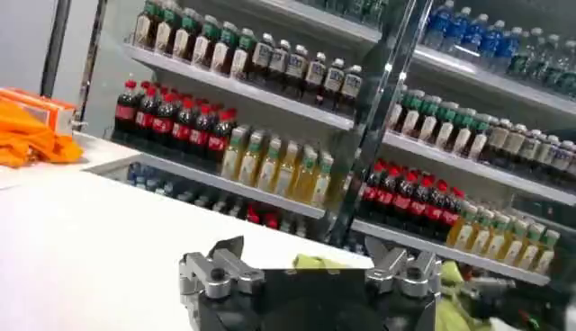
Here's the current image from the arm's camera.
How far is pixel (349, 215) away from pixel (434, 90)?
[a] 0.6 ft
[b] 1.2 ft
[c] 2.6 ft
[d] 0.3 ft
c
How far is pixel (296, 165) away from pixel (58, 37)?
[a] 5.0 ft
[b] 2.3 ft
a
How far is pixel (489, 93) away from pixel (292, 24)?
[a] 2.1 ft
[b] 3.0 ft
b
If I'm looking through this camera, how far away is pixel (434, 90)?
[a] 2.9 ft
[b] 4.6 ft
b
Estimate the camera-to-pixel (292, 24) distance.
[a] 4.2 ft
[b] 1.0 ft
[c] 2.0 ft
a
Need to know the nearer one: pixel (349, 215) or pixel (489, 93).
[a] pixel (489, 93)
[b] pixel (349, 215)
b
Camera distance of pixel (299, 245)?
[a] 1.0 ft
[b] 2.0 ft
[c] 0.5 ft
b
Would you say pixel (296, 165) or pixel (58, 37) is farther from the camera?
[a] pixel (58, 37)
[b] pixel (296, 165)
a
